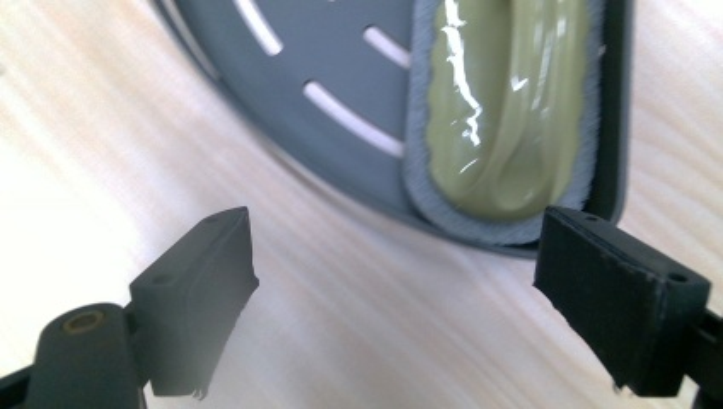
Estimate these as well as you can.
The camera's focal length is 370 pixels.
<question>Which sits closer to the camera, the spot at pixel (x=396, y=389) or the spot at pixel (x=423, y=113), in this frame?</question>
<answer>spot at pixel (x=423, y=113)</answer>
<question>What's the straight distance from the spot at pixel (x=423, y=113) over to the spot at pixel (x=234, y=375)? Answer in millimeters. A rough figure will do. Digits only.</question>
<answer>161</answer>
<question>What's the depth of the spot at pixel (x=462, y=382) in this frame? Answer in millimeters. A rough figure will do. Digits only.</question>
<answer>184</answer>
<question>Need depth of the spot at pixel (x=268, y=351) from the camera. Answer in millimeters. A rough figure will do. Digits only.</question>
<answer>189</answer>
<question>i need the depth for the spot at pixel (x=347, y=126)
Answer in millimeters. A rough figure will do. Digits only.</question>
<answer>184</answer>
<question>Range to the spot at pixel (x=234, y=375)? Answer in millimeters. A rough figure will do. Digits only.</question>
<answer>191</answer>
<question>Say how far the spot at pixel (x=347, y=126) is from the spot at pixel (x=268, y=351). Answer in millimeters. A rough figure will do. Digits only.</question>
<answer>121</answer>
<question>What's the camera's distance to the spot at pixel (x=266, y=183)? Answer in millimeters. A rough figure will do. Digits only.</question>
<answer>187</answer>
